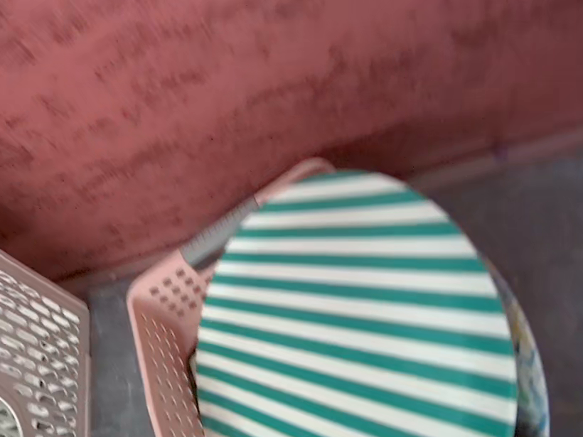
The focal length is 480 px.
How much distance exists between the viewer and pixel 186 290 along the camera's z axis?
44.7cm

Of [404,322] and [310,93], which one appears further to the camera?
[310,93]

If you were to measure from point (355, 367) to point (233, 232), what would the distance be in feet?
0.51

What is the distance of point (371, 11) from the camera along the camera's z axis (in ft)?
1.19

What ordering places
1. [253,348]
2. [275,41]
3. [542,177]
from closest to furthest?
[275,41]
[253,348]
[542,177]

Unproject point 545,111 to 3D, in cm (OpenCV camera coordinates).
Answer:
(20.2, -8.1, 46.7)

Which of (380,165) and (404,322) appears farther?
(380,165)

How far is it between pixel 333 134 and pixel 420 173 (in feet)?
0.35

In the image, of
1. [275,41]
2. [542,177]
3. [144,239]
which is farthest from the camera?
[144,239]

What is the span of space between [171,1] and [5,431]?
42.2 cm

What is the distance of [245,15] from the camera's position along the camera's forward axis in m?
0.34

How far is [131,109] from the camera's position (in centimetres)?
39.2

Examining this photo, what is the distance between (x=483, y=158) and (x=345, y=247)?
20.3 cm

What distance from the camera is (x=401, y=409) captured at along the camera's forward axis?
1.010 feet

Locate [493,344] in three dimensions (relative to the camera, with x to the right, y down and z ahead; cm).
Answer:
(10.1, 6.3, 27.8)

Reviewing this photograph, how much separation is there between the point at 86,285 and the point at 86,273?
21 millimetres

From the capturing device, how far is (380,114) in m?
0.44

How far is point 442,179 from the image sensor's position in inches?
19.49

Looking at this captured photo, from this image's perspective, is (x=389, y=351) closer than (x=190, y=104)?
Yes

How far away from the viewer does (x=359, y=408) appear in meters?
0.33

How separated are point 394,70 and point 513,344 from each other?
208 millimetres

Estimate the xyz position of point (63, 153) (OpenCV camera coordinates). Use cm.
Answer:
(-21.3, -5.8, 41.8)

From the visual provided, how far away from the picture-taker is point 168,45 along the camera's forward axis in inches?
13.78
